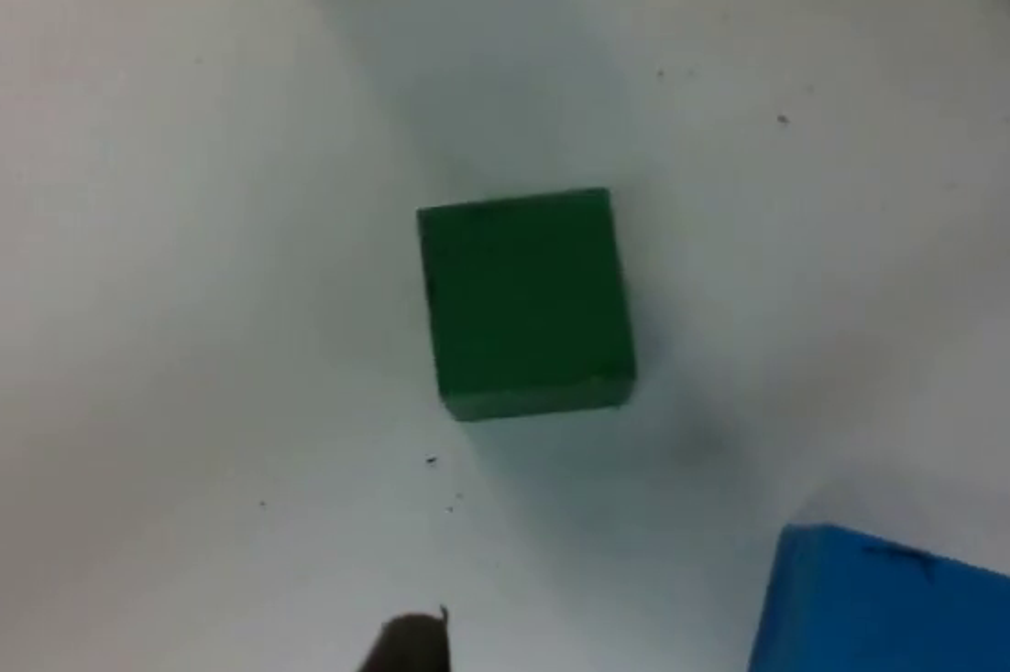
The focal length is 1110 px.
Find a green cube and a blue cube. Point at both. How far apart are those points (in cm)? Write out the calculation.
Green cube: pixel (523, 303), depth ~ 27.7 cm
Blue cube: pixel (888, 656), depth ~ 25.6 cm
Difference in the image plane ~ 11.6 cm
Depth difference = 27.7 - 25.6 = 2.1 cm
Straight-line distance = sqrt(difference in the image plane**2 + depth difference**2) = sqrt(11.6**2 + 2.1**2) = 11.8 cm
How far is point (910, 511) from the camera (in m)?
0.309
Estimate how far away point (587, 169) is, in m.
0.331
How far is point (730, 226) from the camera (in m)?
0.326
